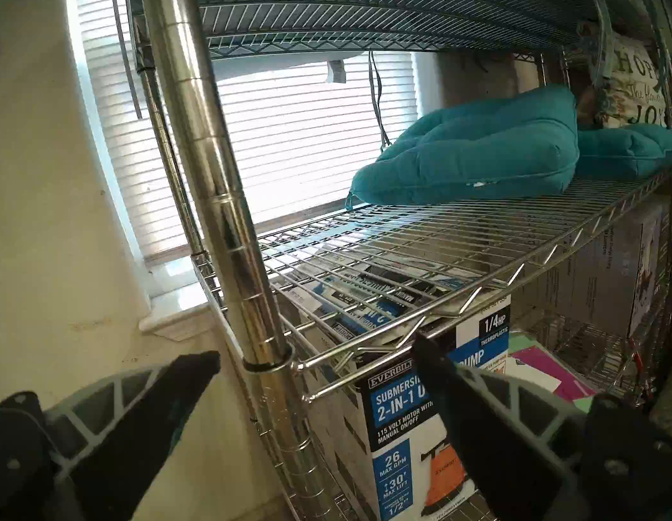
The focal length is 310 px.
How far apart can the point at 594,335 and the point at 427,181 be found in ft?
1.94

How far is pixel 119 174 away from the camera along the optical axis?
56.7 cm

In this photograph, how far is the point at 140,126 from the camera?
1.862ft

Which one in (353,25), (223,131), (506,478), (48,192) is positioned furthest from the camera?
(353,25)

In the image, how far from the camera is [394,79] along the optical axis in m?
0.87

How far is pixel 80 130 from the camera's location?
466 mm

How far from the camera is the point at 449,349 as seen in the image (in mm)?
300

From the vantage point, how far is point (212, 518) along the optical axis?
689 mm

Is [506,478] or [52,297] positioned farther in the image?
[52,297]

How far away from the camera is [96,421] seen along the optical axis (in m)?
0.06

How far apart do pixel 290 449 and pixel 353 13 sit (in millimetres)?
628

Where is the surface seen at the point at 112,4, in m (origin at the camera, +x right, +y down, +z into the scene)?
(-0.443, -0.528, 0.485)

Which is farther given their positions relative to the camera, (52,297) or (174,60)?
(52,297)

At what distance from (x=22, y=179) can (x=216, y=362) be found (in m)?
0.62

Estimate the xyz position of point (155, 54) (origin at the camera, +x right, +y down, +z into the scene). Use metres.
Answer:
(-0.076, -0.090, 0.117)

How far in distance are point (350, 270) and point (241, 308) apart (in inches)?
8.78

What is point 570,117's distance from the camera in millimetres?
515

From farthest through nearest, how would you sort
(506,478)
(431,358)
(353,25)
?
(353,25) > (431,358) > (506,478)

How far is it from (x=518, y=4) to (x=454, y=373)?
29.89 inches

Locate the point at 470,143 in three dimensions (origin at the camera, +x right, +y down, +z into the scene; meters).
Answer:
(0.234, -0.203, 0.533)

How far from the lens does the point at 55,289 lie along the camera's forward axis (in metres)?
0.48

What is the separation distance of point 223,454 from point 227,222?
765 mm

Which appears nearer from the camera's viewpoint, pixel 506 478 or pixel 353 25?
pixel 506 478
